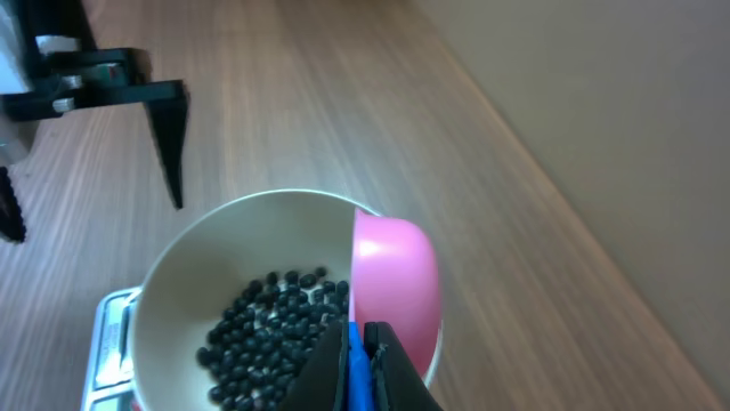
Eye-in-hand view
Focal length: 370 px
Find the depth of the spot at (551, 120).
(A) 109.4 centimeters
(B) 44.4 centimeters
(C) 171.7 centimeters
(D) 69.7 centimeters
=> B
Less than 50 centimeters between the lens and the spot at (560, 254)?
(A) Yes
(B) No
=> A
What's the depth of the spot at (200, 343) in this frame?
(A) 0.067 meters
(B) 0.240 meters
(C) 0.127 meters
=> B
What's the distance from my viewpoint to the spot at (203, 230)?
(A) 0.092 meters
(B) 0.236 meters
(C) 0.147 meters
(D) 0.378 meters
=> B
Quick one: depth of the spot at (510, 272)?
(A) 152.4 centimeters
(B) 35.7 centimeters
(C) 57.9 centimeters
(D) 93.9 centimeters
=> B
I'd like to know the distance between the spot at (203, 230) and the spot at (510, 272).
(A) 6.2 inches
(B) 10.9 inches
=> B
